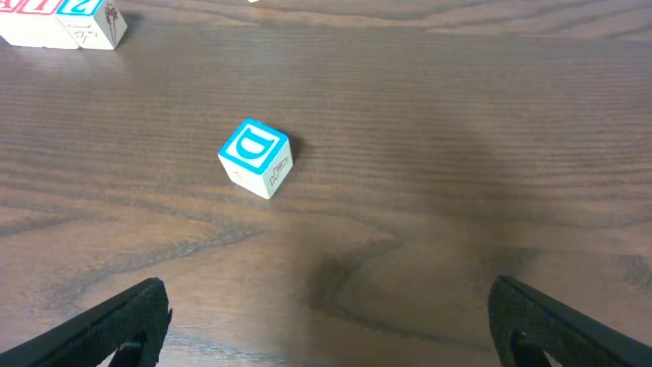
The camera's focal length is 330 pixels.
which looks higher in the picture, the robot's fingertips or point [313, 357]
The robot's fingertips are higher in the picture.
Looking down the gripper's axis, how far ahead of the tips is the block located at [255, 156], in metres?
About 0.094 metres.
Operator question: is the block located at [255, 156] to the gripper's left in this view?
Yes
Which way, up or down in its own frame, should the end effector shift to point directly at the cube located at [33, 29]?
Shift up.
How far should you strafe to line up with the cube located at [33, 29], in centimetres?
Estimate: 22.3 centimetres left.
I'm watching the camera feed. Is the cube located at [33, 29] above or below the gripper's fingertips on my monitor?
The cube located at [33, 29] appears above the gripper's fingertips in the picture.
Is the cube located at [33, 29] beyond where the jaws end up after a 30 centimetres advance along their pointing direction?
No
